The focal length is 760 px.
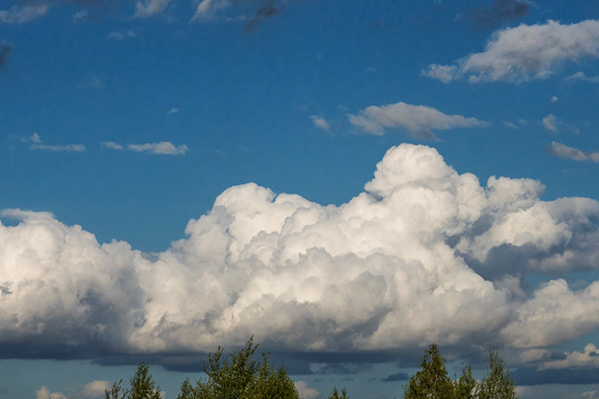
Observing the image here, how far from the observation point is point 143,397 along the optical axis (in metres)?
54.0

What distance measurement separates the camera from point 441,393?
44797 millimetres

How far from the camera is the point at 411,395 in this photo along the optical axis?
150ft

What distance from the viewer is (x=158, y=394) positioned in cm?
5486
